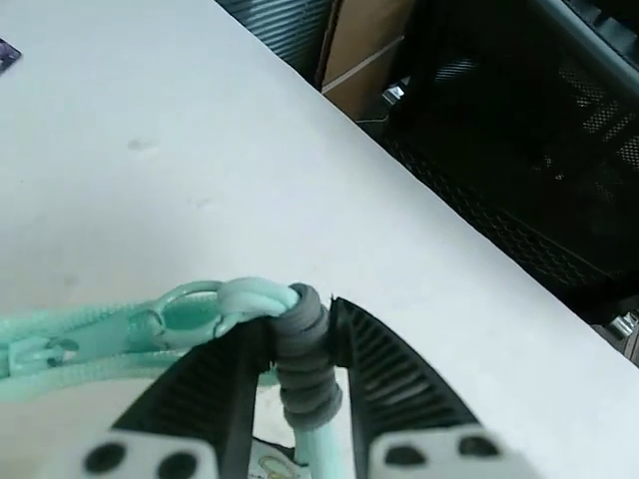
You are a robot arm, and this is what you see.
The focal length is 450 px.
1. How much farther into the scene does the spot at pixel (584, 381) lie than the grey ribbed sleeve at (305, 364)? No need to be exact. Reply in plain English.
276 millimetres.
2. does the spot at pixel (479, 373) sit further than 600 millimetres away from the lens
No.
3. Depth estimate for the spot at pixel (322, 400), please. No need to be exact. Reply in plain English.
131 millimetres.
4. In terms of depth, which comes first from the camera: the spot at pixel (521, 124) or the spot at pixel (153, 405)? Reply in plain English.
It's the spot at pixel (153, 405).
5. State how much farther from the camera the spot at pixel (511, 376) is than the spot at pixel (415, 372). No need to be exact. Reply in plain English.
About 283 millimetres further away.
6. The grey ribbed sleeve at (305, 364) from the spot at pixel (584, 381), distance? No need to be exact. Reply in plain English.
Approximately 374 millimetres.
